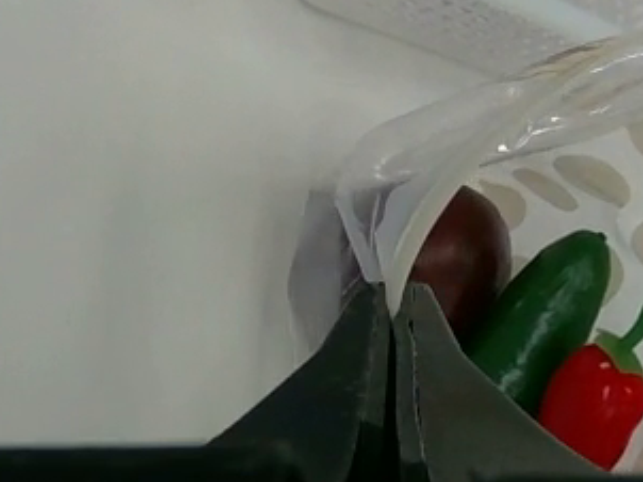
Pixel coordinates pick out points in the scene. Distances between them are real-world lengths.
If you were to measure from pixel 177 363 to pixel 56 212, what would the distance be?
7.3 centimetres

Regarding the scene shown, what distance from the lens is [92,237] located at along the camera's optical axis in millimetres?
322

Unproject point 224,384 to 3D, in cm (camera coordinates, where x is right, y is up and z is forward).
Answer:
(-3.7, -5.6, 33.2)

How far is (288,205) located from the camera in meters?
0.368

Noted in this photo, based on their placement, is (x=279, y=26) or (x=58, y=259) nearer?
(x=58, y=259)

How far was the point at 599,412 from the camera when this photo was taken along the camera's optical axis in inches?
7.14

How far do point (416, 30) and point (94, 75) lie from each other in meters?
0.158

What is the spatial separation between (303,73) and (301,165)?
0.153 ft

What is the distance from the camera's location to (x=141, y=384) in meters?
0.317

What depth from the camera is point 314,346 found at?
357 mm

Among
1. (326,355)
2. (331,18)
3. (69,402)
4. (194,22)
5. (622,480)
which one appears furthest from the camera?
(331,18)

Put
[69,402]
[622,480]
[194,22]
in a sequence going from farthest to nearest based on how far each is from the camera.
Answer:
[194,22]
[69,402]
[622,480]

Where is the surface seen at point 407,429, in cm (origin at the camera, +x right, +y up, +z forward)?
(0.9, -1.9, 8.5)

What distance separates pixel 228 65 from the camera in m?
0.372

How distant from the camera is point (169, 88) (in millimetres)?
354

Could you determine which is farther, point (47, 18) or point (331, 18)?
point (331, 18)

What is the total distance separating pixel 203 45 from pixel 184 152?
2.07 inches

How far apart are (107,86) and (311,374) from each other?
0.265m

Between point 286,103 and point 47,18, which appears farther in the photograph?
point 286,103

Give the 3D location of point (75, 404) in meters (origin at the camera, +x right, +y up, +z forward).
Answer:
(-0.086, -0.057, 0.304)

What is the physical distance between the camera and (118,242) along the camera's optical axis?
0.326 m

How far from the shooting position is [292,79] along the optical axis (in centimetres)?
38.7

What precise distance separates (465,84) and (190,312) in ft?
0.666
